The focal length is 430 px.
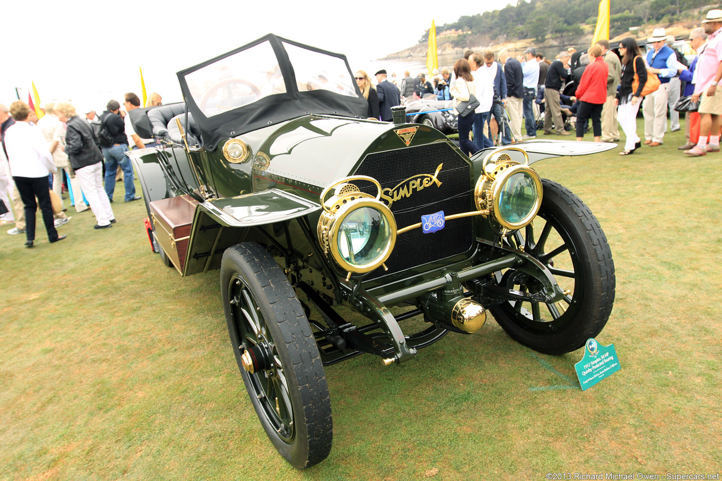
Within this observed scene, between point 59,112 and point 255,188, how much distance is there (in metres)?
5.23

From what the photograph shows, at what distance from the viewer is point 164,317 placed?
11.8 feet

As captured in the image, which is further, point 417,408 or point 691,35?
point 691,35

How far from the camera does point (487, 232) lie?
2.36 m

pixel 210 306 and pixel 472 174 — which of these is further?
pixel 210 306

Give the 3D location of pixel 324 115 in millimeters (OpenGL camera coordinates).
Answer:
(-265, 913, -3133)

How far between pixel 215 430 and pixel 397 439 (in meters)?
0.95

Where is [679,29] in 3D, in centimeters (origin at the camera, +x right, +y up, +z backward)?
(2031, 1346, -2738)

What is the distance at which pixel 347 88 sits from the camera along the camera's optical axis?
3592 millimetres

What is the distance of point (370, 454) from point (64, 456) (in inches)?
61.3

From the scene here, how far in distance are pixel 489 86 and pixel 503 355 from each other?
5.49 meters

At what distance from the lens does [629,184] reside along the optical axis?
552cm

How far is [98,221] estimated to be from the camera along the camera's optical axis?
6578 mm

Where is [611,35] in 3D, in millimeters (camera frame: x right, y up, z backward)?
(23536, 19212, -40344)

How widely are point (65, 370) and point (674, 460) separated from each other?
3.51 metres

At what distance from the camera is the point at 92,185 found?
6.41m

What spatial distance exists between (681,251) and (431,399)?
2715mm

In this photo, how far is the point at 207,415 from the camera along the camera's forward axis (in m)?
2.35

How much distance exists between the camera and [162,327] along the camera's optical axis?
3.43 metres

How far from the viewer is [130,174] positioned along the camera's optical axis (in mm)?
8438

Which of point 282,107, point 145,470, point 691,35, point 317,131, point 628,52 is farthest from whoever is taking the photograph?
point 691,35

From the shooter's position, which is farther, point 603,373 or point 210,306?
point 210,306

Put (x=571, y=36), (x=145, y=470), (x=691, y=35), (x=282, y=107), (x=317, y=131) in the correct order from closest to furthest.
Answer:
(x=145, y=470) < (x=317, y=131) < (x=282, y=107) < (x=691, y=35) < (x=571, y=36)
